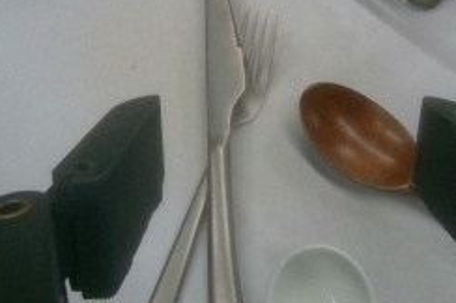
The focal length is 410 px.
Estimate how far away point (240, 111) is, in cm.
21.4
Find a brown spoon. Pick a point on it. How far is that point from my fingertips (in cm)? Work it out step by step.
Where the fingertips would meet: pixel (284, 117), depth ≈ 11.2 cm
Brown spoon: pixel (361, 139), depth ≈ 19.0 cm
Ahead = object depth - fingertip depth = 19.0 - 11.2 = 7.8 cm
Right of the fingertips ≈ 4.2 cm
Down from the fingertips ≈ 1.5 cm
Total distance = sqrt(ahead^2 + right^2 + down^2) = sqrt(7.8^2 + 4.2^2 + 1.5^2) = 9.0 cm
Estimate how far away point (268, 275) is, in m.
0.18
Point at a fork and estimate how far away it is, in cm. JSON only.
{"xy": [256, 38], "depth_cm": 24.6}
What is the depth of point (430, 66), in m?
0.23
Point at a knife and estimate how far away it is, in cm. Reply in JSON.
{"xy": [223, 51], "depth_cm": 22.1}
